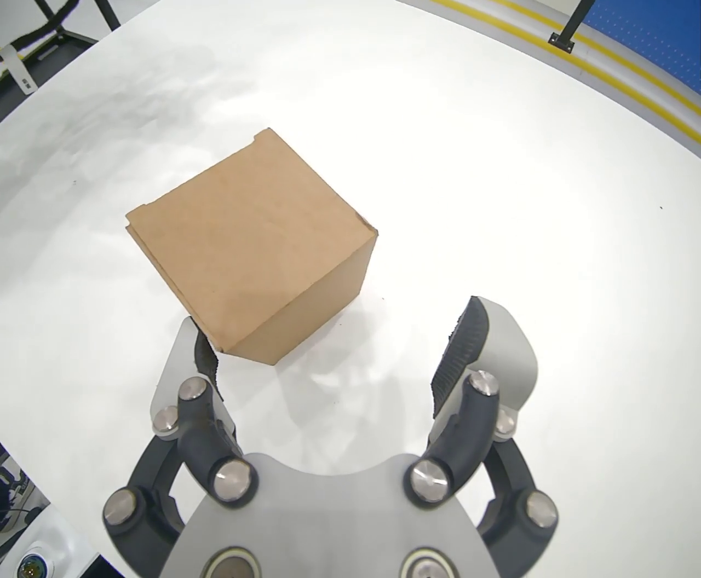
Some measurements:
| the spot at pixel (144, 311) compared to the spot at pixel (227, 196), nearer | the spot at pixel (227, 196) |
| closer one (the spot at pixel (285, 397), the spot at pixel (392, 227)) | the spot at pixel (285, 397) |
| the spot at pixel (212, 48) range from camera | 29.7 centimeters |
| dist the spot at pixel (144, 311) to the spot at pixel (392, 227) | 20.4 centimeters |
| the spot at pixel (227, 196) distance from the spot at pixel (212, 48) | 32.3 centimeters |
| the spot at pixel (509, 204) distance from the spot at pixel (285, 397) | 25.2 centimeters |
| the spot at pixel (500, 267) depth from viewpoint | 21.5 centimeters |
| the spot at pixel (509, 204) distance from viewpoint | 23.7 centimeters |
